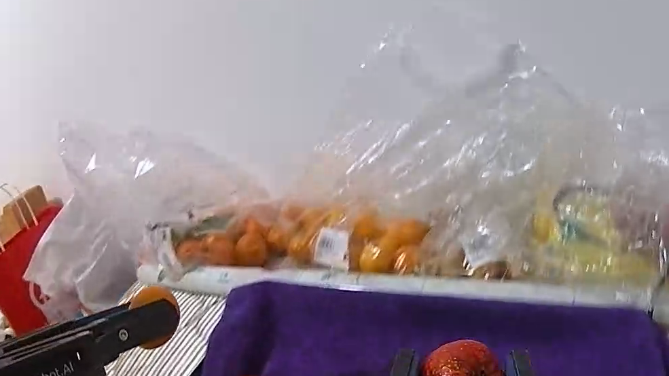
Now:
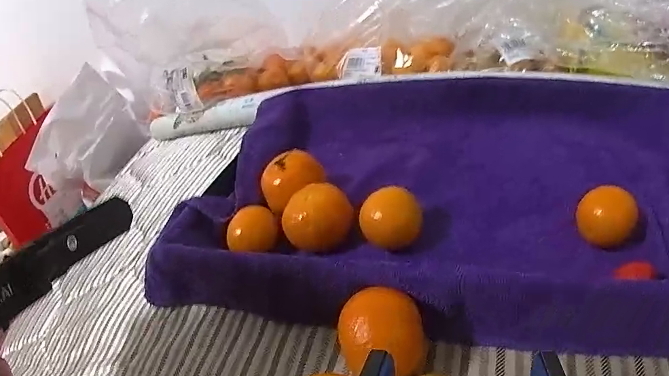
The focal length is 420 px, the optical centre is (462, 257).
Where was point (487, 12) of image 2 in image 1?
[459, 195]
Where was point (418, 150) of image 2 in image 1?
[371, 374]
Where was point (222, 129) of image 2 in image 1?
[202, 294]
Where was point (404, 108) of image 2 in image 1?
[363, 319]
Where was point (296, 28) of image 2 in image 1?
[277, 186]
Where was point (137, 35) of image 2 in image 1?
[116, 195]
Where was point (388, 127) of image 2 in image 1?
[348, 338]
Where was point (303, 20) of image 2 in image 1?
[283, 179]
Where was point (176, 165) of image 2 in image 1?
hidden
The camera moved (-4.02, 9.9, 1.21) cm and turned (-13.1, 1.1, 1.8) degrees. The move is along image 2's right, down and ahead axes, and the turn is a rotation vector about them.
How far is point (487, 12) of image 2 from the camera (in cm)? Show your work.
In image 1: (459, 195)
Lens distortion: too large to triangulate
Estimated depth ≈ 36.7 cm
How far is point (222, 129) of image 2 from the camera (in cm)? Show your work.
In image 1: (202, 294)
Lens distortion: too large to triangulate
Estimated depth ≈ 39.9 cm
